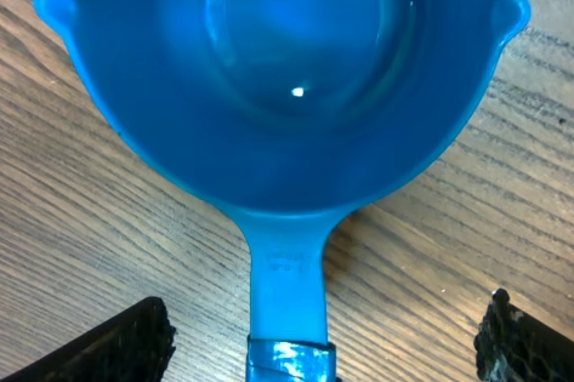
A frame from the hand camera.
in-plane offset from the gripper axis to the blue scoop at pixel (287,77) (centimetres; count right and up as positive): (-1.4, 4.7)
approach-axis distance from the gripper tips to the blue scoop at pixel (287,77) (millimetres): 57
